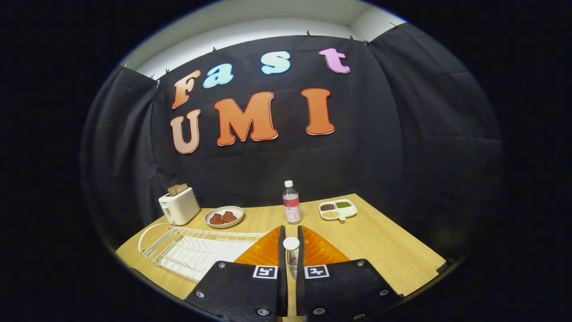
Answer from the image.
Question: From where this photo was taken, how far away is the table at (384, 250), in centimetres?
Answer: 27.7 centimetres.

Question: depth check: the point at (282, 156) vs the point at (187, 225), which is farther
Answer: The point at (282, 156).

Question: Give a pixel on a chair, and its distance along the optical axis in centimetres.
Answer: No chair in view, so I can't say.

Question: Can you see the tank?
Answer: No.

